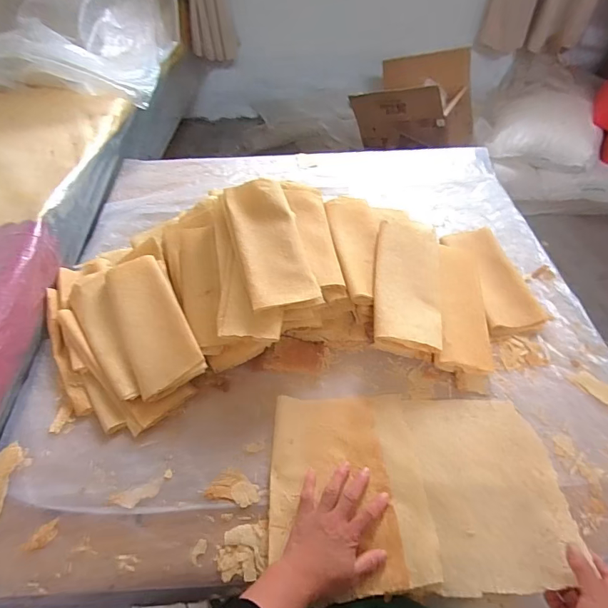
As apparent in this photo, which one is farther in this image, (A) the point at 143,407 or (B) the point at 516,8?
(B) the point at 516,8

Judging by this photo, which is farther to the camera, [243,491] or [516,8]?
[516,8]

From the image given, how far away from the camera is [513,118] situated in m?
1.795

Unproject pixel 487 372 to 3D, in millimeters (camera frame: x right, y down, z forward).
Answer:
(311, 115, 684)

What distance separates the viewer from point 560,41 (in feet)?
5.878

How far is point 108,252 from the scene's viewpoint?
86.4 cm

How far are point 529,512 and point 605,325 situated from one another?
0.993 m

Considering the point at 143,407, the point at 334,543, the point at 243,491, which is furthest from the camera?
the point at 143,407

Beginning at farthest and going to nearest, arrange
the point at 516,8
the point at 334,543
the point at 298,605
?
the point at 516,8 → the point at 334,543 → the point at 298,605

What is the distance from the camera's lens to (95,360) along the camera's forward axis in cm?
67.4

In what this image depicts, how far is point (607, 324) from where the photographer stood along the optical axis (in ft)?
4.172

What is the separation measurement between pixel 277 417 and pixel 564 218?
67.19 inches

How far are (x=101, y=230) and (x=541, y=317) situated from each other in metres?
0.940

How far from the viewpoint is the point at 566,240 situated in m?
1.649

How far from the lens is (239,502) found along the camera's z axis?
0.564m

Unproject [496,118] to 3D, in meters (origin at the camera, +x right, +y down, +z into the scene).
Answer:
(0.884, -0.852, 1.857)

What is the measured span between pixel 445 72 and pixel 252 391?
1.522m

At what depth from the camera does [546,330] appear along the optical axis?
2.424 ft

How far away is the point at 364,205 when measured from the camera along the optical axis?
0.832 metres

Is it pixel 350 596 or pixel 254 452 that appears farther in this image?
pixel 254 452

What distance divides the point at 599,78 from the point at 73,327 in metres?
2.358

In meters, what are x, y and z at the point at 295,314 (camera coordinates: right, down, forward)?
(-0.013, 0.017, 0.663)

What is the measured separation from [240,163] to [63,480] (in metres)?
0.848
